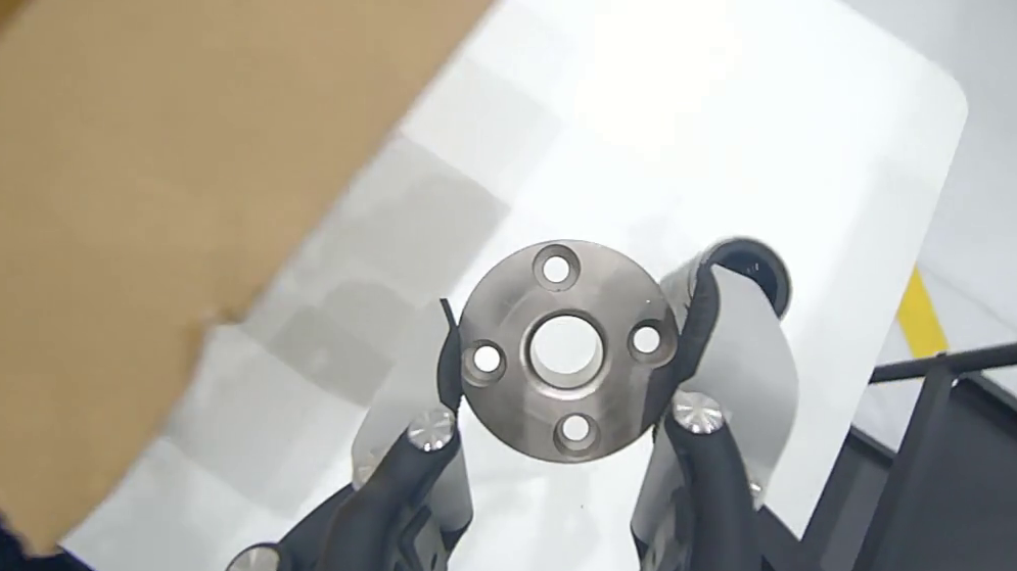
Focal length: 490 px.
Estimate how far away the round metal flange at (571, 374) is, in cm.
11.6
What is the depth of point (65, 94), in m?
0.132
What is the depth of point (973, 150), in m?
1.175
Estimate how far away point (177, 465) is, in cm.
26.1
